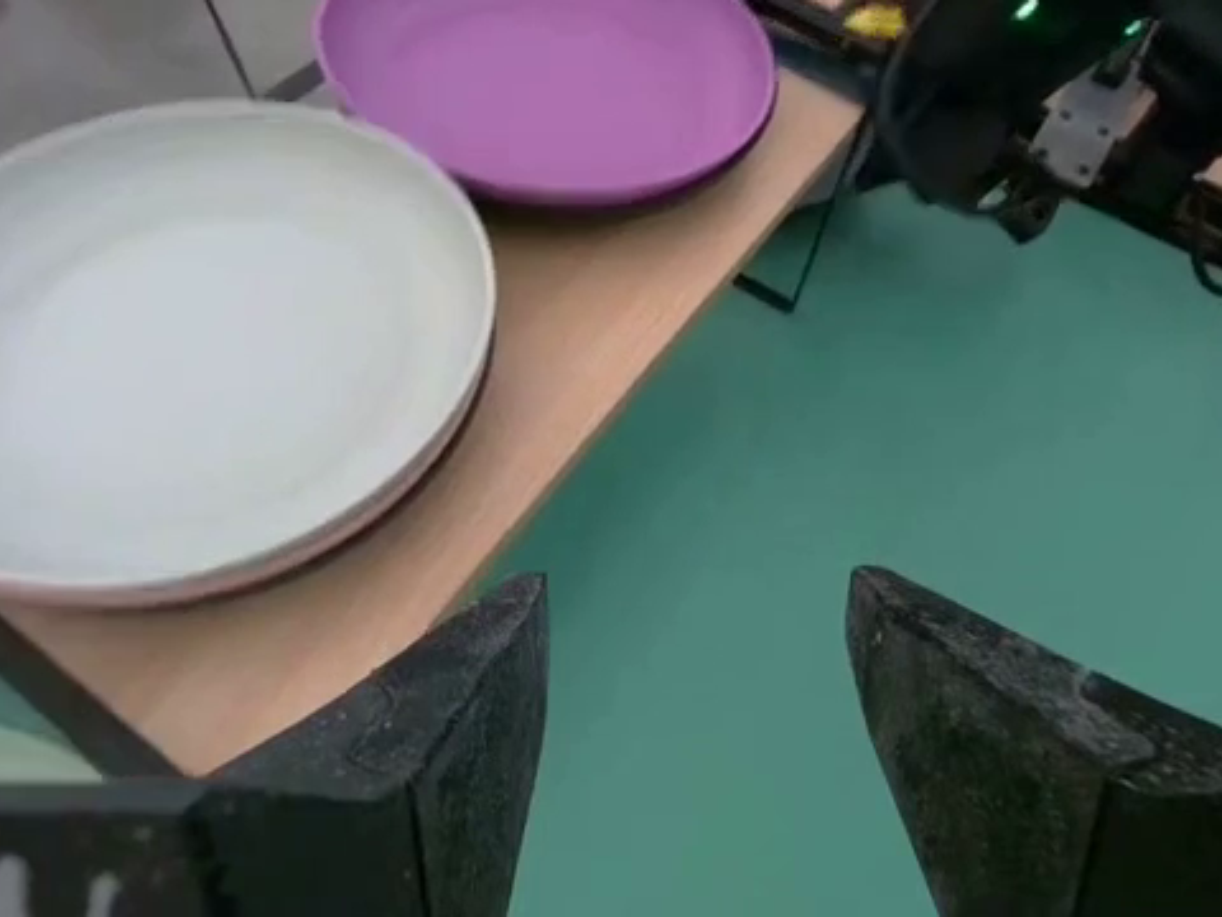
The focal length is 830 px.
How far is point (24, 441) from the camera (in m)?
0.251
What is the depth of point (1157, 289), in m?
0.551
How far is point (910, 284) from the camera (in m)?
0.536
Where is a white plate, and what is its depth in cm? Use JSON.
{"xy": [154, 352], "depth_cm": 27.5}
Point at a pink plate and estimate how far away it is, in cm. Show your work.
Location: (576, 103)
Opposite edges: (344, 103), (772, 103)
Size in the image = 772 - 344 = 428 px
Physical size ~ 17.3 cm
Distance from the camera = focal length * physical size / size in the image = 830 * 17.3 / 428 = 33.5 cm
